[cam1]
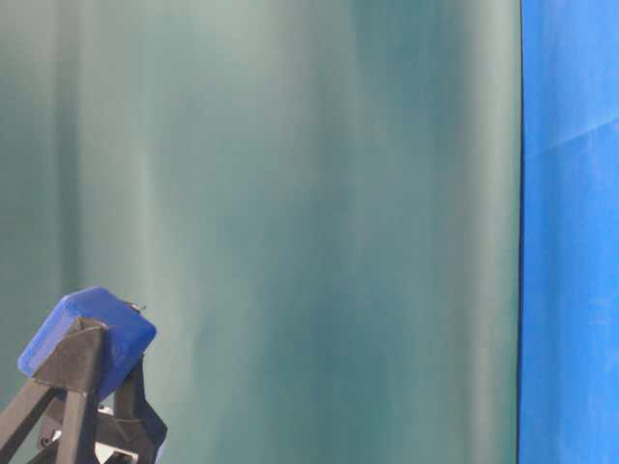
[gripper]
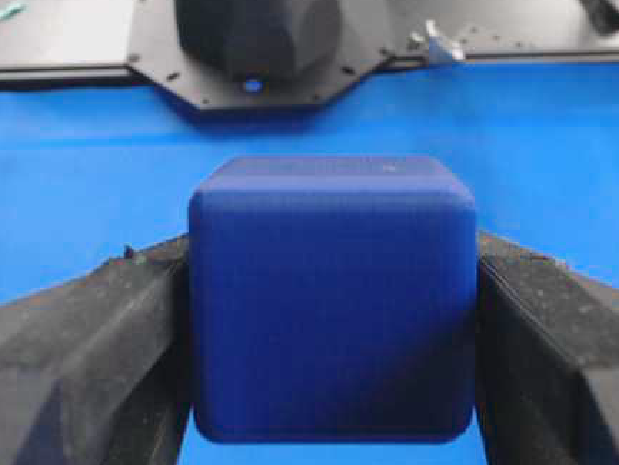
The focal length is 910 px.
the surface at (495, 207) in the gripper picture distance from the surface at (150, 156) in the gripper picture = 233mm
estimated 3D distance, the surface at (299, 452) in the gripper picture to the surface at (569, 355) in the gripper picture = 386mm
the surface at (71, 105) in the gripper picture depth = 649mm
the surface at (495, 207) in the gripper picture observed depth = 586mm
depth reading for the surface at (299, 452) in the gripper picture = 471mm
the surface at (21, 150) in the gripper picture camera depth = 625mm
